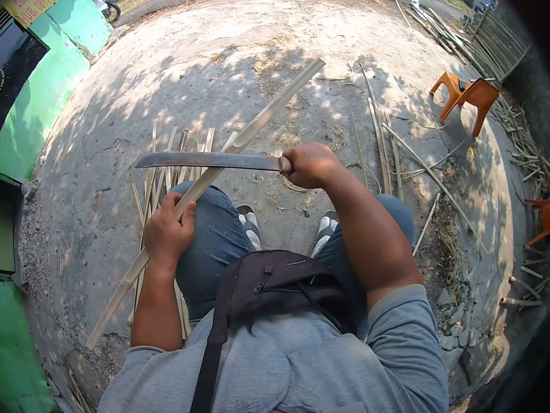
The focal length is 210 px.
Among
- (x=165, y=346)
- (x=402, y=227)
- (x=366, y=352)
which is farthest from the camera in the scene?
(x=402, y=227)

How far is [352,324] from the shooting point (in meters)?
0.341

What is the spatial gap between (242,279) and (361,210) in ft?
0.708

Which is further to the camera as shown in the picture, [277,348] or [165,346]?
[165,346]

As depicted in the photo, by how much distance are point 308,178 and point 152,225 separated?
290 mm

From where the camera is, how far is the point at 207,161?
14.56 inches

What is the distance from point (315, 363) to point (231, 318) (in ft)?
0.406

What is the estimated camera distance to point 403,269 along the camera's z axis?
0.904 ft

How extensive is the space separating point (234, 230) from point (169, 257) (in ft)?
0.477

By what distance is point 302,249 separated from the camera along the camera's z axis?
0.767 m

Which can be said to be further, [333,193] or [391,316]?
[333,193]

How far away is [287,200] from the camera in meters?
0.811

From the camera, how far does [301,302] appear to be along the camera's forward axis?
0.296 m

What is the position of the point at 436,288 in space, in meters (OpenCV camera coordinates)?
(0.751, 0.363, 0.702)

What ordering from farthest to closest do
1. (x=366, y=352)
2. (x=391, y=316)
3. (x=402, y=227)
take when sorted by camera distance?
(x=402, y=227) > (x=391, y=316) > (x=366, y=352)

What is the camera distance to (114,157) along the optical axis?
2.798 ft

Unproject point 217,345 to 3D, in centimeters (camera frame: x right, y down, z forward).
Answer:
(-6.5, 16.7, 20.8)

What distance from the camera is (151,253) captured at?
32.7 centimetres

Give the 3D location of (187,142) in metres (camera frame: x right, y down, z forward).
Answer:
(-0.397, -0.298, 0.884)

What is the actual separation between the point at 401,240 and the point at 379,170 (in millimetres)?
626

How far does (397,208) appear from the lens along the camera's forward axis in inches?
14.45

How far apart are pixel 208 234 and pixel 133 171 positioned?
0.738 metres

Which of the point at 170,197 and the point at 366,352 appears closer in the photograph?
the point at 366,352
